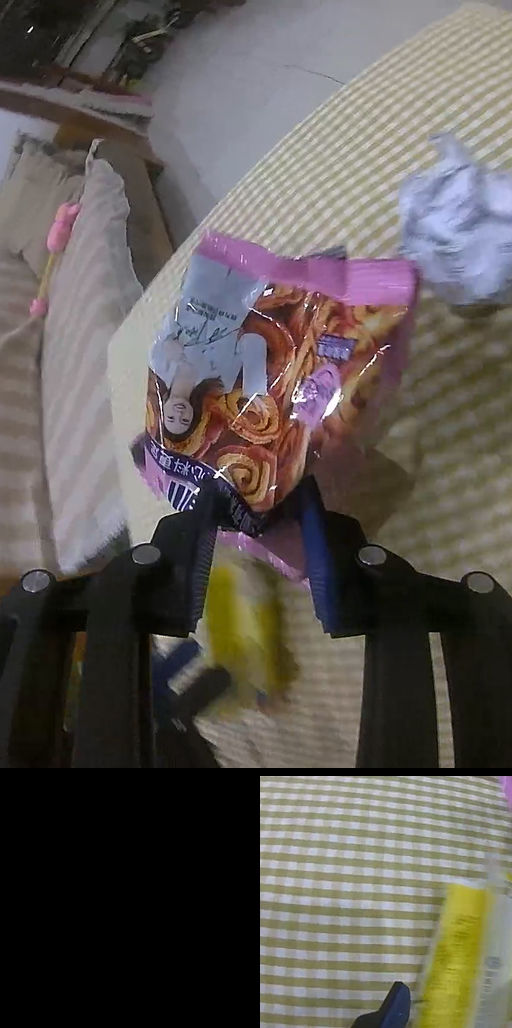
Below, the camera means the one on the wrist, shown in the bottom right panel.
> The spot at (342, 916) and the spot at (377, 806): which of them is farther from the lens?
the spot at (377, 806)
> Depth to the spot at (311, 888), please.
164 millimeters
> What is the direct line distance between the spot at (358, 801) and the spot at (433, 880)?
75 millimeters
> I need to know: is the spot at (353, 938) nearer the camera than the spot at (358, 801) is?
yes
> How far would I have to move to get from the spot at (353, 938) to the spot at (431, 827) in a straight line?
87 millimeters
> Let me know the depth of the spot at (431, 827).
185 millimeters
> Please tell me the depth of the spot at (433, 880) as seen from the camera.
173 millimeters
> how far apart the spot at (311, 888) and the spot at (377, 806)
70 millimeters
